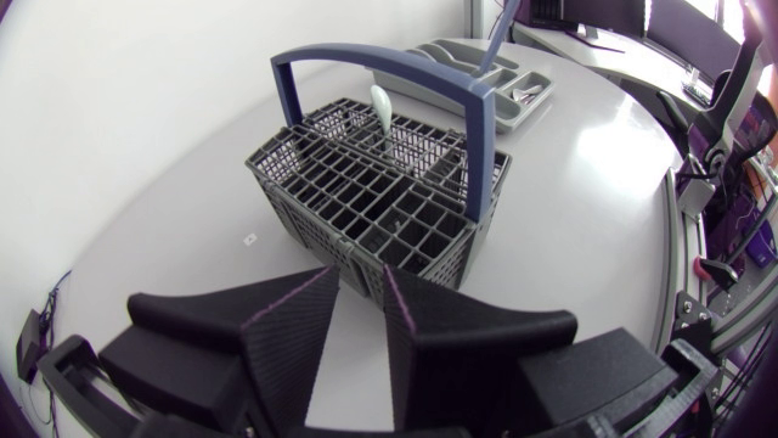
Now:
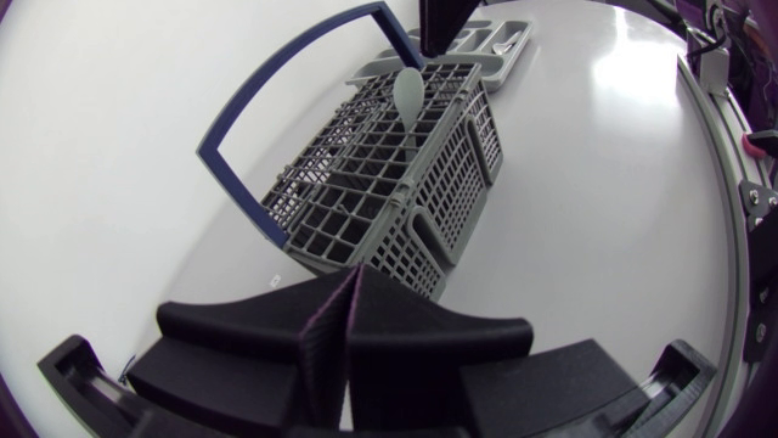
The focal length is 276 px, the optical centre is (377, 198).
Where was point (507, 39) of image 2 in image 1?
[527, 88]
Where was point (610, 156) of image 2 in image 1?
[582, 229]
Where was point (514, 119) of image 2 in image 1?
[512, 166]
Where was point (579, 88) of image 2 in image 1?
[575, 160]
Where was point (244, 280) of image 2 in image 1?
[213, 228]
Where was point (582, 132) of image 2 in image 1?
[566, 200]
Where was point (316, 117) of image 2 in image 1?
[321, 86]
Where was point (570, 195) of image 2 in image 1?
[541, 250]
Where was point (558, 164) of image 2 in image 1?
[538, 221]
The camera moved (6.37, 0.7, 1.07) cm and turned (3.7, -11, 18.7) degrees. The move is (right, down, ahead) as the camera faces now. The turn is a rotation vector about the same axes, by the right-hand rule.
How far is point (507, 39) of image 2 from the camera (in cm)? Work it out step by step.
Match in image 1: (527, 88)
Lens distortion: too large to triangulate
Depth ≈ 47.1 cm
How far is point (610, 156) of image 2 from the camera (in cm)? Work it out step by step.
Match in image 1: (582, 229)
Lens distortion: too large to triangulate
Depth ≈ 21.5 cm
